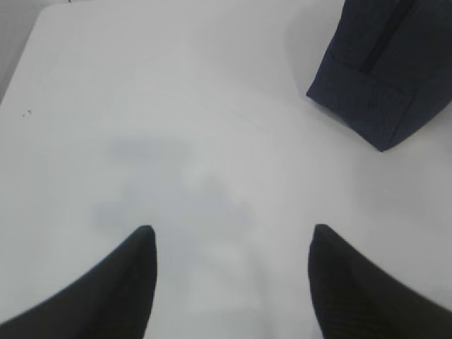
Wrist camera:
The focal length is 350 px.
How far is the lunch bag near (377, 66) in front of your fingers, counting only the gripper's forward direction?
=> Roughly 0.262 m.
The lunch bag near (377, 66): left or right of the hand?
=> Right, that's it.
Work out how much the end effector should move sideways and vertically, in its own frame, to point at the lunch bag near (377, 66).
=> Move the gripper 0.149 m to the right and 0.032 m up.
